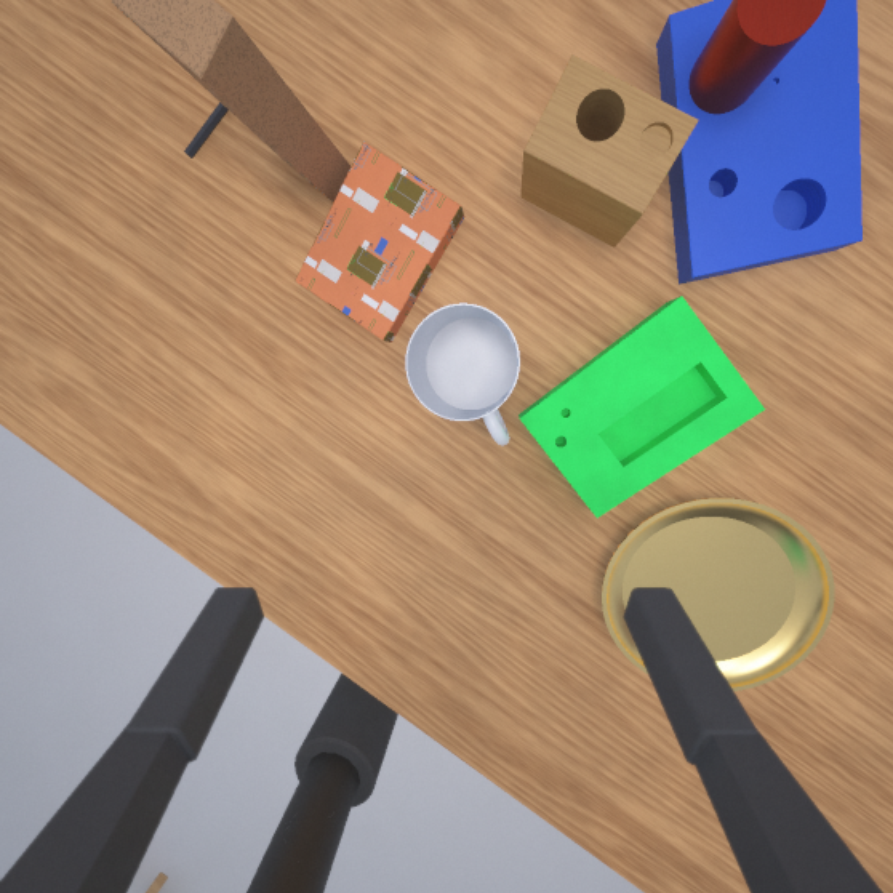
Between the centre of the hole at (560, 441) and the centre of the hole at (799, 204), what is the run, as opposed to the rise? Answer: 218 millimeters.
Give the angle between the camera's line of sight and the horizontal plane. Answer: 76°.
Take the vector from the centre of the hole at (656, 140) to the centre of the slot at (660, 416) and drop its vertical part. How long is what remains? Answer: 168 millimeters.
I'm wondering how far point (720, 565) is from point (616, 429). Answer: 150 millimeters.
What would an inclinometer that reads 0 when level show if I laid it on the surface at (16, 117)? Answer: 0°.
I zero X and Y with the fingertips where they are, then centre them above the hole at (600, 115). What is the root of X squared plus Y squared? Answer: 209 millimeters.
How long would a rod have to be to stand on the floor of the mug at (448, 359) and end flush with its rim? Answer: 65 millimeters.
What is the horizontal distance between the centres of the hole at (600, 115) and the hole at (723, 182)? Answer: 93 millimeters.
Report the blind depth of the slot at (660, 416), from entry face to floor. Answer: 16 millimeters.
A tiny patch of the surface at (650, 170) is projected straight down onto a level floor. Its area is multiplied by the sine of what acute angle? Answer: 90°.
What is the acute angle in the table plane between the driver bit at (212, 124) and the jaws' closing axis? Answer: 41°.
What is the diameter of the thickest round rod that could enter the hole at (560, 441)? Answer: 9 millimeters.
